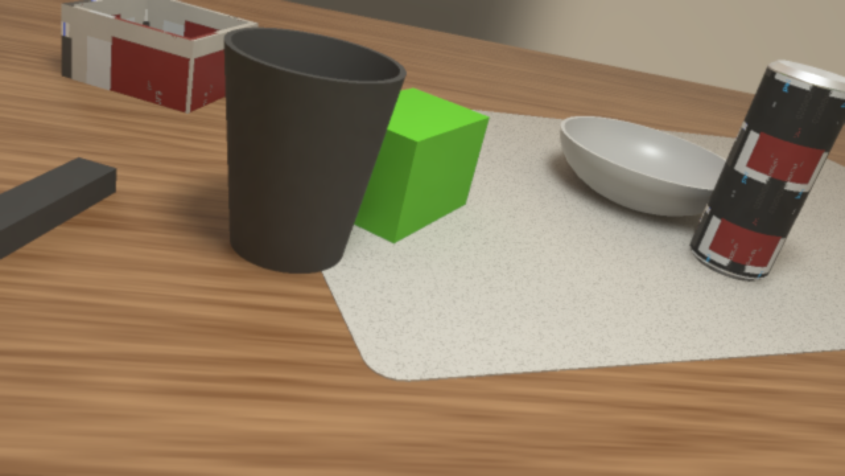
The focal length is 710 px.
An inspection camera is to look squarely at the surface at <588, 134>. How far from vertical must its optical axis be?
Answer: 61°
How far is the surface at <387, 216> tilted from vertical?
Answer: 0°
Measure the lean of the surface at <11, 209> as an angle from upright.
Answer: 90°
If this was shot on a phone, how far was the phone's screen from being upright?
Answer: 26°
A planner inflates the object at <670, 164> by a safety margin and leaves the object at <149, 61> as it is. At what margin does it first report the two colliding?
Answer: 0.26 m
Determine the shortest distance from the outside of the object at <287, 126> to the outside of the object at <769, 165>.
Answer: 0.23 m
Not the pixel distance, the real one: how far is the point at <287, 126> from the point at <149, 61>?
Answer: 0.25 m
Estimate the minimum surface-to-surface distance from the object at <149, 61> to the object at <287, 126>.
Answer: 0.16 m
